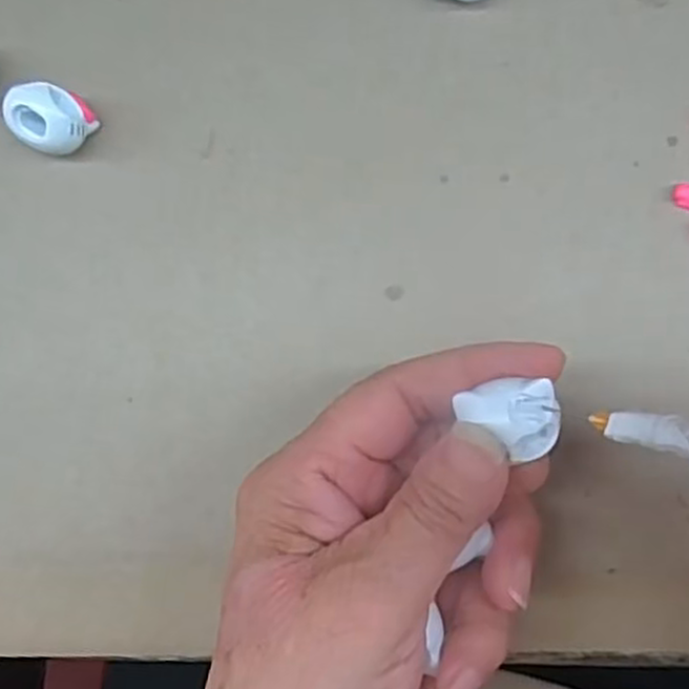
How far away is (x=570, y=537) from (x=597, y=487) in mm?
18

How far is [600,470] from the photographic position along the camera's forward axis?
0.24m

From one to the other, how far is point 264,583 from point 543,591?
0.10m

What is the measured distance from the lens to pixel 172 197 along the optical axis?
0.27 metres

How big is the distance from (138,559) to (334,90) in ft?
0.56

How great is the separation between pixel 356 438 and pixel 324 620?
46 millimetres

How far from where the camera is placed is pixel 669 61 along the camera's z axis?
260 millimetres

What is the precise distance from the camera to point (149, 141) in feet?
0.90

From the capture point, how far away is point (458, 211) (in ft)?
0.86

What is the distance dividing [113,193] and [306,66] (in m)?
0.08

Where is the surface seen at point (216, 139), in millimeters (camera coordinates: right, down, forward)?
(-43, -70, 271)

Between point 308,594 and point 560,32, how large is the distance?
0.662ft

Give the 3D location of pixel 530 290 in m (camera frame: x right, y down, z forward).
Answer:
(0.061, -0.017, 0.252)

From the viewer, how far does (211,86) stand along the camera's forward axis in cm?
27.4

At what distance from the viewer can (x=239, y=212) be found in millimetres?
267

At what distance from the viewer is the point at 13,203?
0.27 m

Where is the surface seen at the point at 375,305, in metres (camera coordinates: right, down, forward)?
(0.010, -0.013, 0.258)

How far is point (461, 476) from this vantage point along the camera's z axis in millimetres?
192
